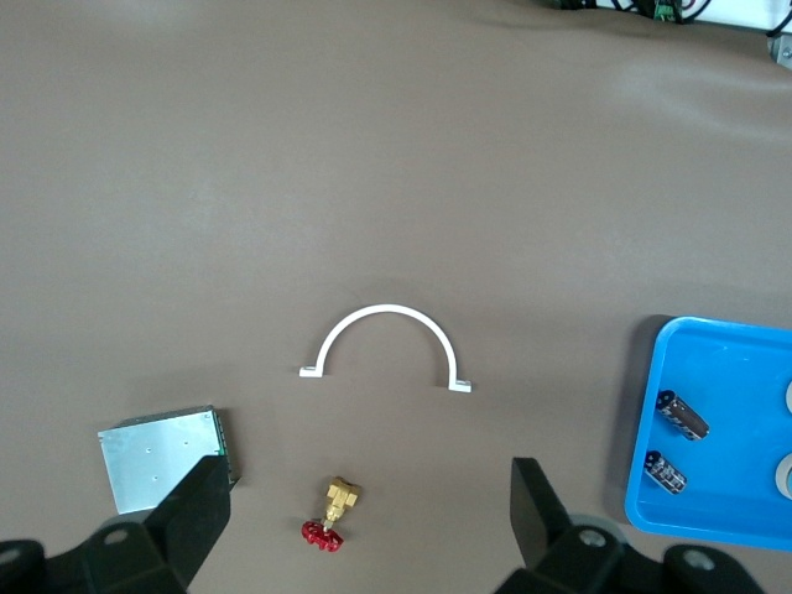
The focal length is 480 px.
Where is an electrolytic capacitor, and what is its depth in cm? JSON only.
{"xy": [672, 407], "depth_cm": 56.1}
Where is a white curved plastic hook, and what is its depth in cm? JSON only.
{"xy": [306, 371], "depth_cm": 54.7}
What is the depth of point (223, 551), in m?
0.58
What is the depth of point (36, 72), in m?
0.54
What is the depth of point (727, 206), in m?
0.57
